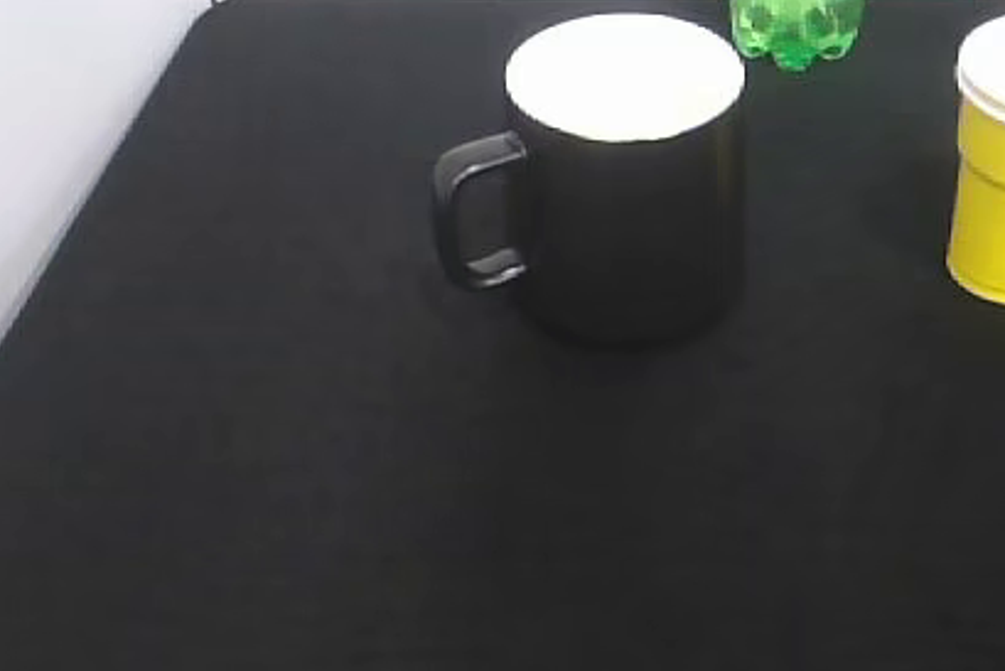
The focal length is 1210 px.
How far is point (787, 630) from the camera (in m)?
0.339
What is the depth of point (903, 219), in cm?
47.3
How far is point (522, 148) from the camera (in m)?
0.391
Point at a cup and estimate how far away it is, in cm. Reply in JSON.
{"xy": [617, 151], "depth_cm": 37.6}
